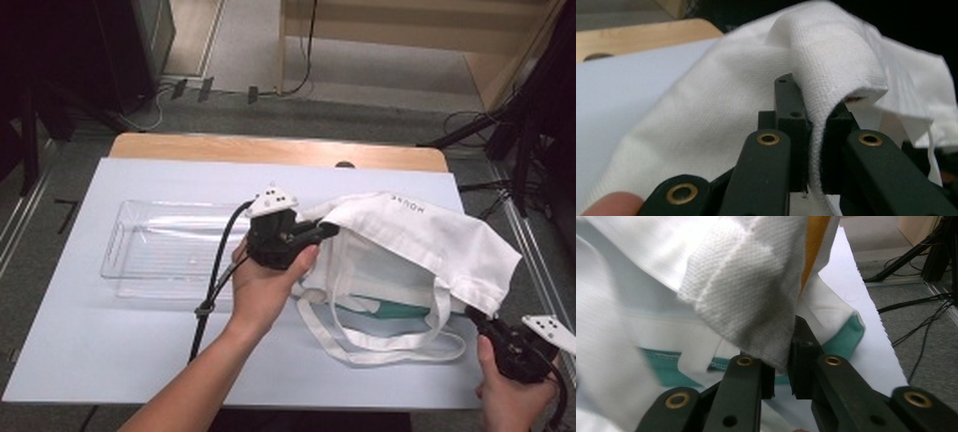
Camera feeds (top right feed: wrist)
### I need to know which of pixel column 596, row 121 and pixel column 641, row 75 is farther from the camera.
pixel column 641, row 75

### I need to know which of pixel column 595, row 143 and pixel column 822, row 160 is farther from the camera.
pixel column 595, row 143

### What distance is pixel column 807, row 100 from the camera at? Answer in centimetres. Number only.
9.4

